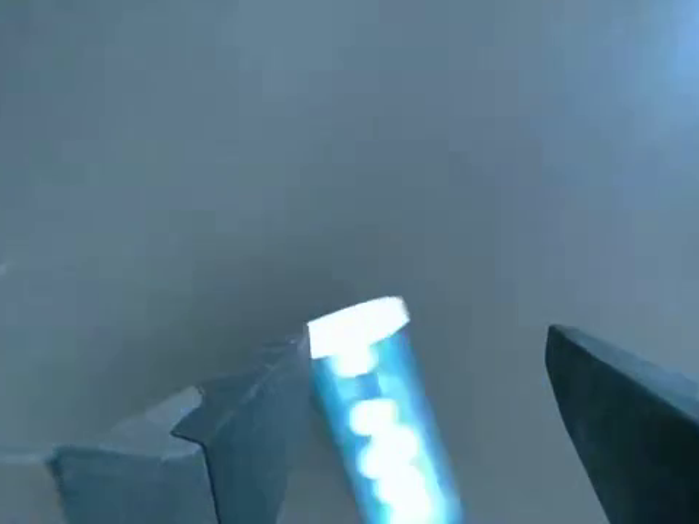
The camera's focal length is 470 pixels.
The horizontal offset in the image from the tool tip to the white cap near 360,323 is 1.6 cm to the left.
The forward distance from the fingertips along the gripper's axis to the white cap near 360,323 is 1.4 cm.
